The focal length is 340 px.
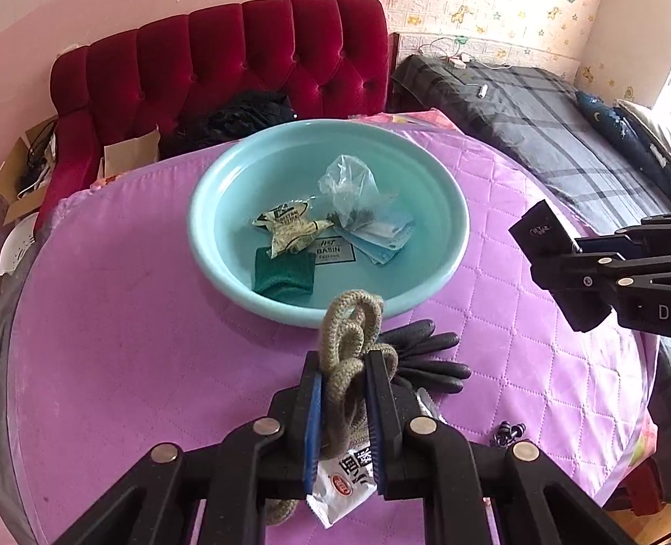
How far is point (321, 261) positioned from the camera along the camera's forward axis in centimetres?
38.2

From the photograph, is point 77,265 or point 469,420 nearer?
point 469,420

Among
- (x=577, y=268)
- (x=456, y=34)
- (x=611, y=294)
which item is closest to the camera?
(x=611, y=294)

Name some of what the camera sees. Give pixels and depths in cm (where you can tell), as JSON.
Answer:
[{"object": "coiled beige rope", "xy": [349, 324]}, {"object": "red tufted sofa", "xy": [249, 45], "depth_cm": 92.0}]

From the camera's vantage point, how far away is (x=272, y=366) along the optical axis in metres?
0.313

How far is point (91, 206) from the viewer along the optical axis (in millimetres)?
406

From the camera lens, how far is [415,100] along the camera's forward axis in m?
1.275

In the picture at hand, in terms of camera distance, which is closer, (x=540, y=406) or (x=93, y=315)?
(x=540, y=406)

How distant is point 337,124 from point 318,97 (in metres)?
0.873

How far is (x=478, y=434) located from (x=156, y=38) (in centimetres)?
127.9

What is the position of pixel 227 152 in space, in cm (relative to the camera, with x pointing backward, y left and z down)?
(-34.4, 12.1, -13.4)

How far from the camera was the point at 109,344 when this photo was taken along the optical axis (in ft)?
0.993

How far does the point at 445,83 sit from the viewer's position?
3.688 feet

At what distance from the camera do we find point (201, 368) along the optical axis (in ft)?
0.996

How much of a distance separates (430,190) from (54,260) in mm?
505

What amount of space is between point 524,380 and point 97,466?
17.76 inches

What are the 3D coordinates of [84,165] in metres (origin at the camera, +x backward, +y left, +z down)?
(-0.801, 0.797, -0.341)

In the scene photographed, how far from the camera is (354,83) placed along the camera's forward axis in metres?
1.124
